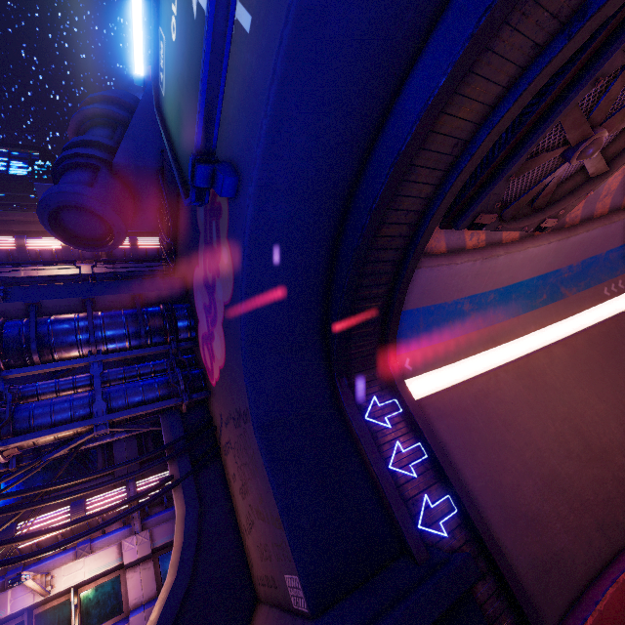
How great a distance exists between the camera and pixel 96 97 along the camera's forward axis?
44.3 feet

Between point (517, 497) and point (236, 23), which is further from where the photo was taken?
point (517, 497)

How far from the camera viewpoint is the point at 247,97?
18.8 ft

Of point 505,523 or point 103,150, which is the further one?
point 103,150

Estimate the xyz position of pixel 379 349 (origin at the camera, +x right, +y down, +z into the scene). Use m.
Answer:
(2.19, 1.20, 10.23)

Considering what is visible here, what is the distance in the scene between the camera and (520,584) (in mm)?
7648

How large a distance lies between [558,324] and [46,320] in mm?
21237

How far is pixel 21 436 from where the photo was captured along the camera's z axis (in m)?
8.80

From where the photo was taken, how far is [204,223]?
9.37 m

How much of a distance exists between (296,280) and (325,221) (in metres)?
1.65

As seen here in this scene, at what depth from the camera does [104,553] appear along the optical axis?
10992mm

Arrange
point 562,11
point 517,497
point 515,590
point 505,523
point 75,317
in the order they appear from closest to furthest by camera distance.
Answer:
point 562,11 → point 515,590 → point 505,523 → point 517,497 → point 75,317

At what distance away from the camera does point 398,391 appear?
32.3 feet

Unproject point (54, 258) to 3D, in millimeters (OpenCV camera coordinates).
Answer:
(-14194, -2978, 17172)

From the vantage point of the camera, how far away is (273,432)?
7.93m

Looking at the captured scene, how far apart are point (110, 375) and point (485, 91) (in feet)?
45.2

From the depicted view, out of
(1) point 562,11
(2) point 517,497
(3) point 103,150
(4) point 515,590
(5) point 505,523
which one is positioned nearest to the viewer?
(1) point 562,11

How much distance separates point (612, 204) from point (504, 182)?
10940 millimetres

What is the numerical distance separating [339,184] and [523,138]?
4.22 meters

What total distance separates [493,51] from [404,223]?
3.61 m

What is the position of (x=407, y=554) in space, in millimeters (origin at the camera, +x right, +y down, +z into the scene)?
(2228, 5656, 7312)

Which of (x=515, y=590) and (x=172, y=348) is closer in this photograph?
(x=515, y=590)

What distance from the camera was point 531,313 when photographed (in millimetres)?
14047
